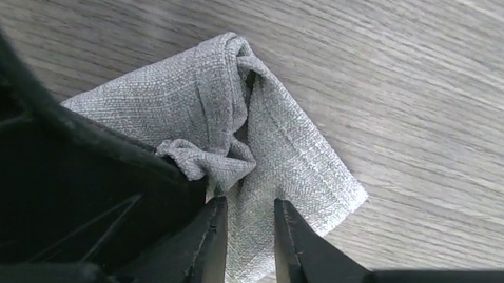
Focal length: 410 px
What direction, left or right, puts the gripper in line with the cloth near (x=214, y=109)? left
How far ahead along the tool axis is the cloth from the TCP, in m? 0.016
